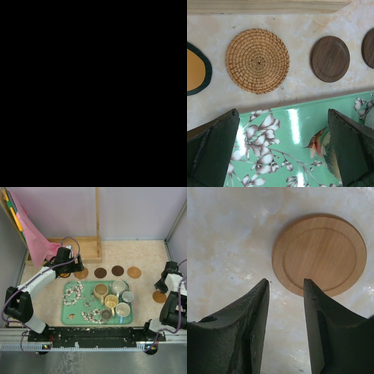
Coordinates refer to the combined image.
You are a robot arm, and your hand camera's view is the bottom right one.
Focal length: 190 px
Looking at the image, is the pale wooden round coaster at column 319, row 254 situated on the gripper's left or right?
Options: left | right
right
